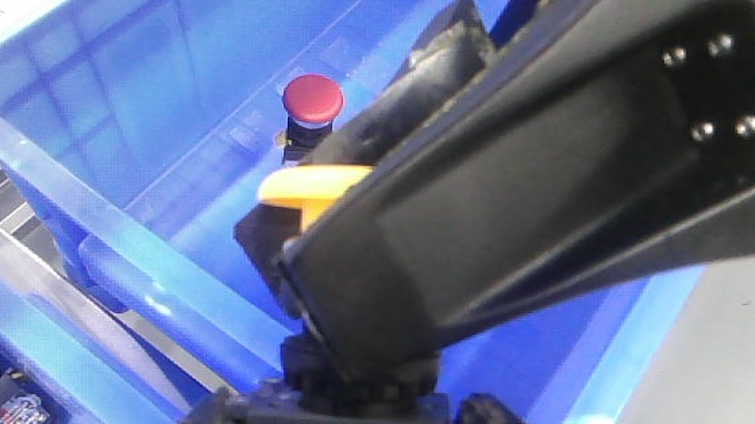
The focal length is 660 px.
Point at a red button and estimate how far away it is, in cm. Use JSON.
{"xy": [311, 96], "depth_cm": 41.4}
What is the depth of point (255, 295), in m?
0.430
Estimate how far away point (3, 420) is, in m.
0.358
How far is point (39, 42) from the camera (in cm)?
32.6
